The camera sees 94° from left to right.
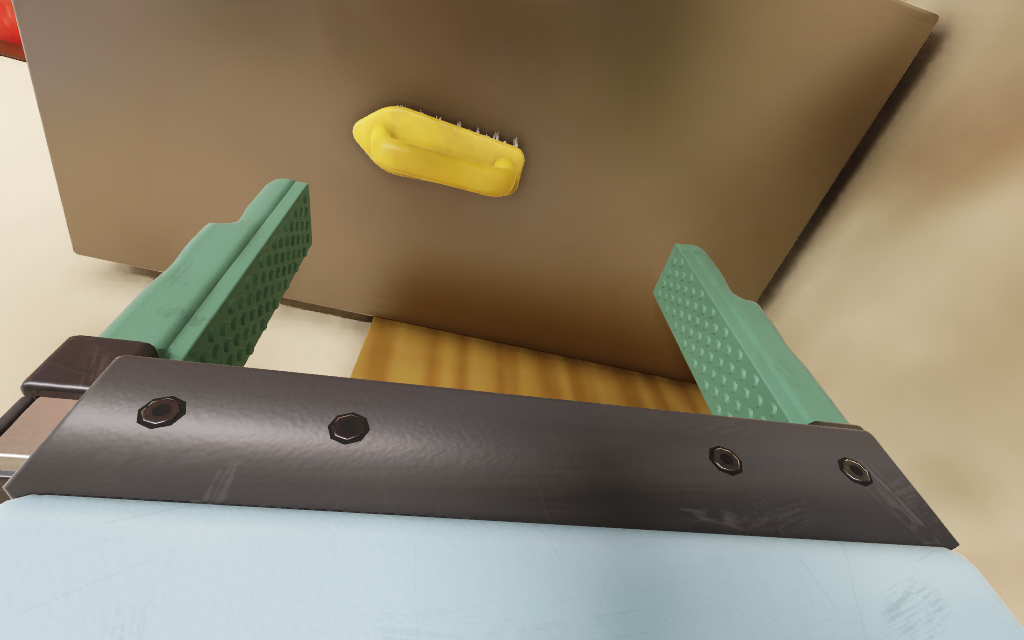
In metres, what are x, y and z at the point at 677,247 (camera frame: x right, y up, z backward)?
(0.052, 0.023, -0.152)

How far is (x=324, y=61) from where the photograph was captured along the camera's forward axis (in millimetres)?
447

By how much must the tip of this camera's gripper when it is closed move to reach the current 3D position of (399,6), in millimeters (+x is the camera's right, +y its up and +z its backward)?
(-95, 252, -274)

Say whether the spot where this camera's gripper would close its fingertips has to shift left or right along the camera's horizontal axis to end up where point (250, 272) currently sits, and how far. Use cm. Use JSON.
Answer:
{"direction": "left", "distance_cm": 5.1}

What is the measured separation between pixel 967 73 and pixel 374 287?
0.61 meters

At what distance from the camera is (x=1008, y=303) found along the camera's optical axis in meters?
0.36

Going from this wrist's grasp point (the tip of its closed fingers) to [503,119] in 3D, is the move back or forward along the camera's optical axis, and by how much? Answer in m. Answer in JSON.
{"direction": "forward", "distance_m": 0.328}

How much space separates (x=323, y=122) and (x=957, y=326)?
0.59m

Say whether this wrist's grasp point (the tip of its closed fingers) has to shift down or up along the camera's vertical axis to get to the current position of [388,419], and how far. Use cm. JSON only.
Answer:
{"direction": "down", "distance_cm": 3.7}

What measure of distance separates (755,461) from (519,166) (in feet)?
1.43

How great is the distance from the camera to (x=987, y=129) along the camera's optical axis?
15.67 inches

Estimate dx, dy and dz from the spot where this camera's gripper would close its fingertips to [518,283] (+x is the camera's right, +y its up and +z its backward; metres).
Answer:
(0.012, 0.020, -0.431)

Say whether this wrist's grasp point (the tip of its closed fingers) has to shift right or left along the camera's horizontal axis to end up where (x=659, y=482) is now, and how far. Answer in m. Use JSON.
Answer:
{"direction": "right", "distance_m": 0.023}

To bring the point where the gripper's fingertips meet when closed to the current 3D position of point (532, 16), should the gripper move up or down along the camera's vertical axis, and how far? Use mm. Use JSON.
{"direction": "up", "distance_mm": 247}

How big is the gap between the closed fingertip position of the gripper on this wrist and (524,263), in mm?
419

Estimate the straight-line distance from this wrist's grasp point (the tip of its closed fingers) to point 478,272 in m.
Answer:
0.42

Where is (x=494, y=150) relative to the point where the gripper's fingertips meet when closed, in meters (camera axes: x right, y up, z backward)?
(-0.012, 0.137, -0.309)

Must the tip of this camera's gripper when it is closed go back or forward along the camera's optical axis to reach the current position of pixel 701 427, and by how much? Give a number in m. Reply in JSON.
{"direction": "back", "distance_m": 0.080}

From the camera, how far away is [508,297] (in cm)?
59.3

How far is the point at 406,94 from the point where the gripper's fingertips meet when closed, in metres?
0.38
